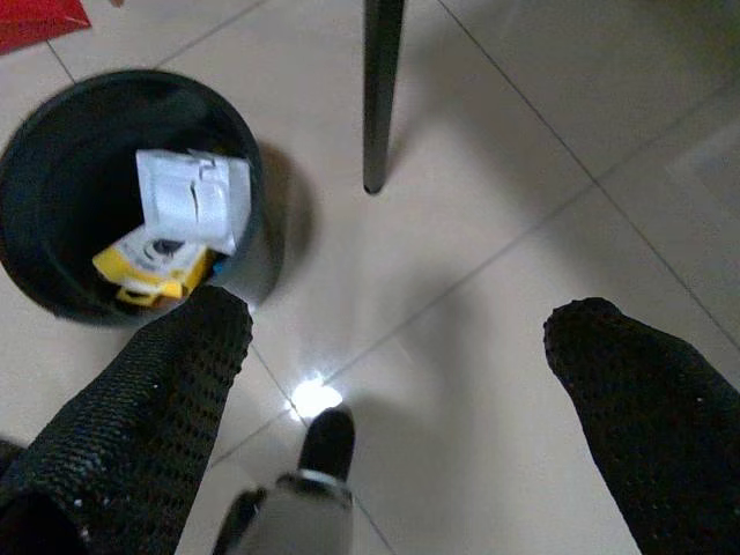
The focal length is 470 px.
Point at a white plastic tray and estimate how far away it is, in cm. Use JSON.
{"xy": [190, 194], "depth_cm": 52.0}
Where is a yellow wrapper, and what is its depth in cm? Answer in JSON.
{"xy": [150, 268], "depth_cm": 51.6}
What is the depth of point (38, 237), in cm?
46.2
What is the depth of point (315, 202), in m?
0.669
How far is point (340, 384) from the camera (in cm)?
63.2
